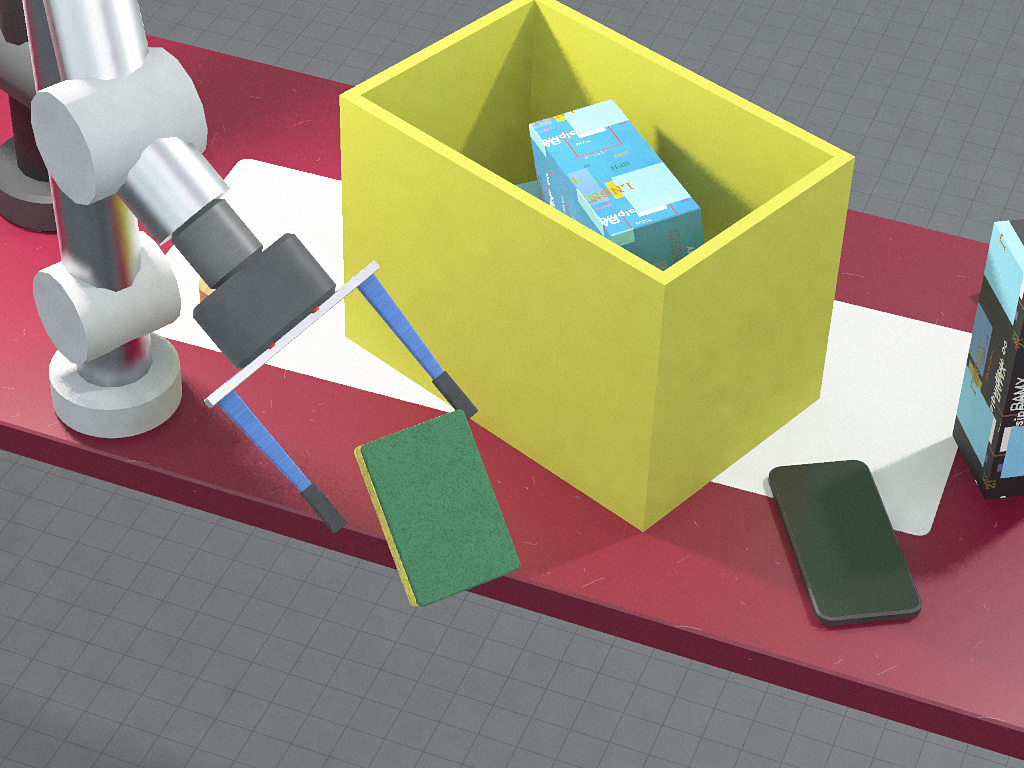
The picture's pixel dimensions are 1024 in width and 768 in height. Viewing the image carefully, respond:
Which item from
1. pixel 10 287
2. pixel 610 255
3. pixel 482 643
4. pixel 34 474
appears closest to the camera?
pixel 610 255

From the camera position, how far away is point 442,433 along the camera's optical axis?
1.459 meters

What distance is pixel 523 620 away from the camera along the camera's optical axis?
2708 mm

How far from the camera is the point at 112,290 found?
168.5 cm

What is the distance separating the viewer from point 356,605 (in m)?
2.718

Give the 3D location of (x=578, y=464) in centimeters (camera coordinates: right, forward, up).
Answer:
(4.7, 170.8, -5.7)

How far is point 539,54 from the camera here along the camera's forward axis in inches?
71.94

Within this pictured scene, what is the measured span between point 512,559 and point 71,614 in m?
1.336

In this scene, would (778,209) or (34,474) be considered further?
(34,474)

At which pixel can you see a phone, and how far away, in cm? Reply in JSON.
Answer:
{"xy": [844, 543], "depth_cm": 167.7}

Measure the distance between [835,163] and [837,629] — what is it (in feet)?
1.036

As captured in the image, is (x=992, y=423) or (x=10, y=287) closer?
(x=992, y=423)

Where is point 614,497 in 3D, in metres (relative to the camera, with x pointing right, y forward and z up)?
(0.072, 1.696, -0.079)

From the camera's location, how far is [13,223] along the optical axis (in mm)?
1939

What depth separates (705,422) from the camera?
1.683m

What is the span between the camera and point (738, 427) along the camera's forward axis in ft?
5.661

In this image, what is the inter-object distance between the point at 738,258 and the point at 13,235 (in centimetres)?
63.4

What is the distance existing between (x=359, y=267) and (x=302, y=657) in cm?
96.0
